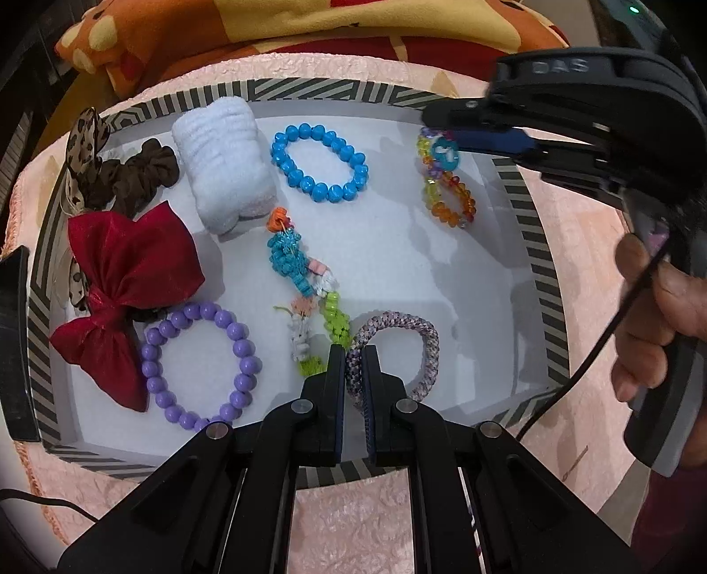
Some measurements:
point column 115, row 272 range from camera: 0.092 m.
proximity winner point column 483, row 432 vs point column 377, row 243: Point column 483, row 432.
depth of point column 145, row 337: 0.116 m.
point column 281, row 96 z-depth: 0.150 m.
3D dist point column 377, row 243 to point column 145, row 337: 0.145 m.
